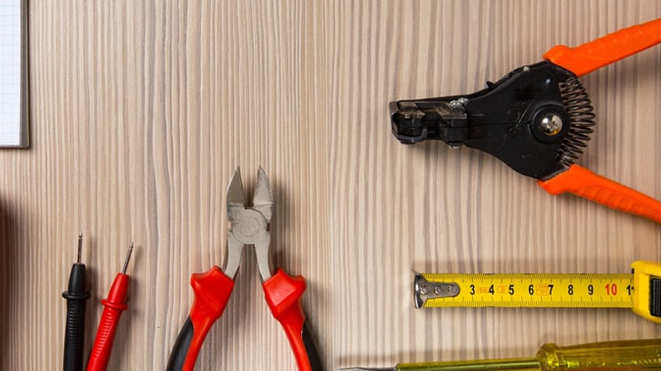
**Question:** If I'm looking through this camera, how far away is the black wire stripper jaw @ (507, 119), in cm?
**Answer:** Along the camera's viewing axis, the black wire stripper jaw @ (507, 119) is 35.9cm out.

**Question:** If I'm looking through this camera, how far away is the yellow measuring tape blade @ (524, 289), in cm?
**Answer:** Along the camera's viewing axis, the yellow measuring tape blade @ (524, 289) is 37.2cm out.

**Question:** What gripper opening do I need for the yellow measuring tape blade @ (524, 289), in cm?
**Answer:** The span of the yellow measuring tape blade @ (524, 289) from edge to edge is 1.7cm.

